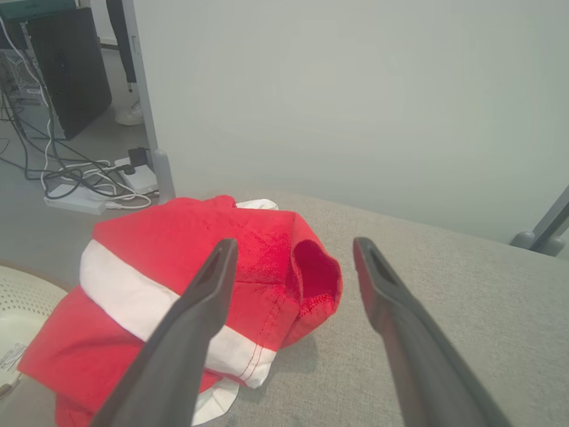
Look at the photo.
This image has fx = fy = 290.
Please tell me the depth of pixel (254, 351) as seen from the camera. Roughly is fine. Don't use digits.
twenty centimetres
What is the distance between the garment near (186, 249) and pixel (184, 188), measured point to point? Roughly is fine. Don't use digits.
seventy-one centimetres
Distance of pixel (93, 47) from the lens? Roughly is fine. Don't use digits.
one hundred fifty-eight centimetres
